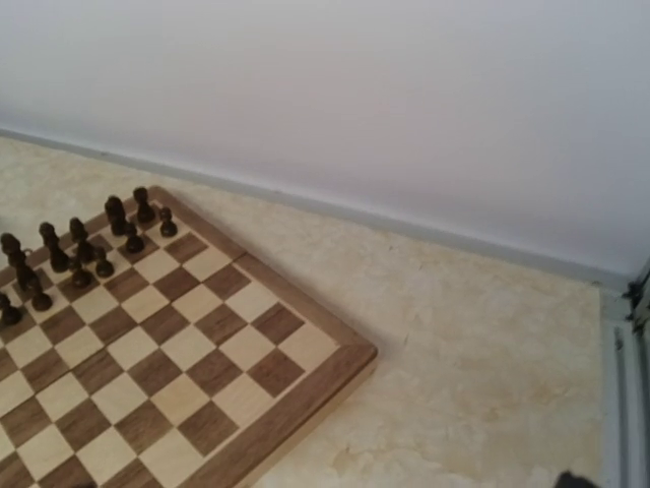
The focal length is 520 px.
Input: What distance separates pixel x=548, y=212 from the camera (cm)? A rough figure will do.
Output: Approximately 47 cm.
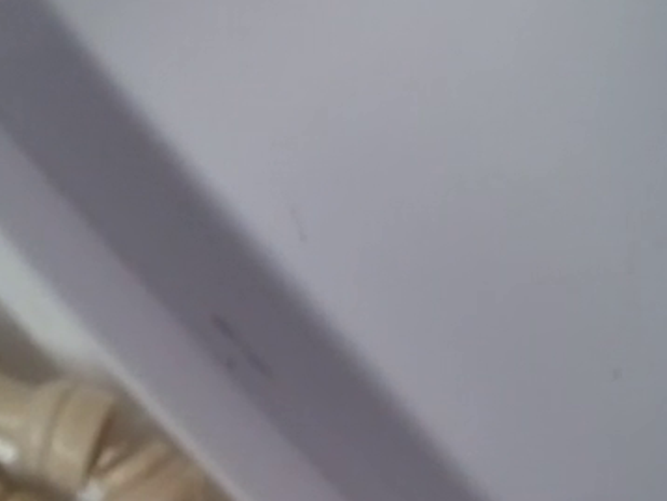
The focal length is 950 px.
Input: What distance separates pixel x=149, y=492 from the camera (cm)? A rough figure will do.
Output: Approximately 12 cm.
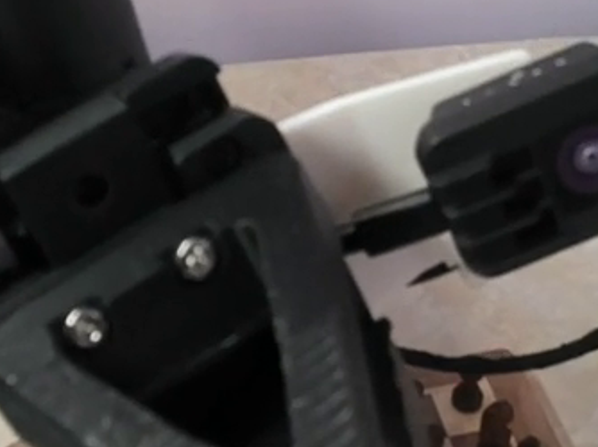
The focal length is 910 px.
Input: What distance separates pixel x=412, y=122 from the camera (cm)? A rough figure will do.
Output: Approximately 19 cm.
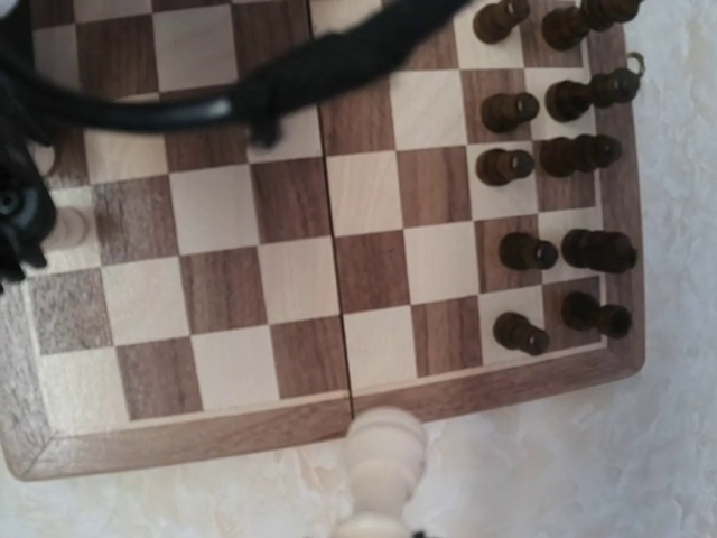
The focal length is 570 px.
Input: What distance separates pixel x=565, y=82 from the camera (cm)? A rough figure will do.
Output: Approximately 22 cm.
